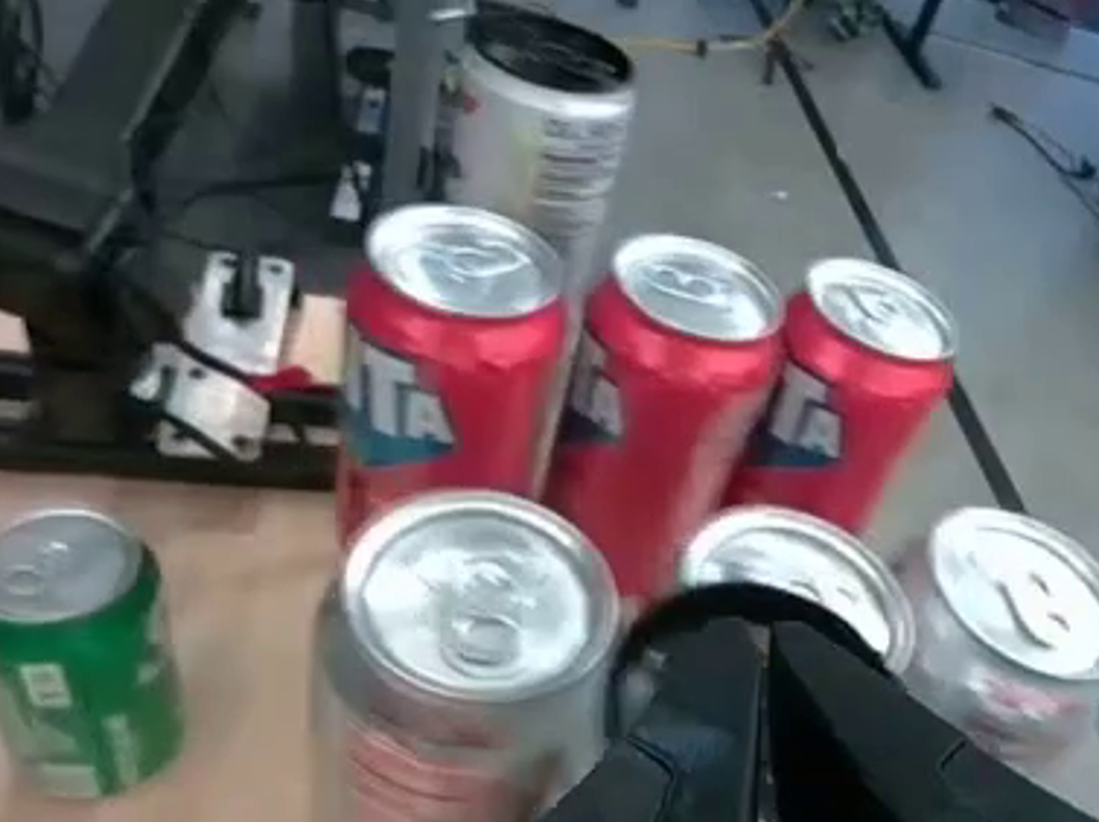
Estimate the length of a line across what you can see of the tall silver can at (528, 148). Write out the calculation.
Real span: about 5.4 cm
Edge pixels: (454, 132), (619, 169)
Span in pixels = sqrt((619 - 454)^2 + (169 - 132)^2) = 169 px
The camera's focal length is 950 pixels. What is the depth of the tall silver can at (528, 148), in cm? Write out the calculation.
Distance = focal length * real span / span in pixels = 950 * 5.4 / 169 = 30.4 cm
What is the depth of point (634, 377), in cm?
28.5
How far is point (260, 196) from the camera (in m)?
1.838
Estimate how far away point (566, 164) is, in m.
0.305
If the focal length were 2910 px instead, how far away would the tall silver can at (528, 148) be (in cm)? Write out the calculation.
Distance = focal length * real span / span in pixels = 2910 * 5.4 / 169 = 93.0 cm
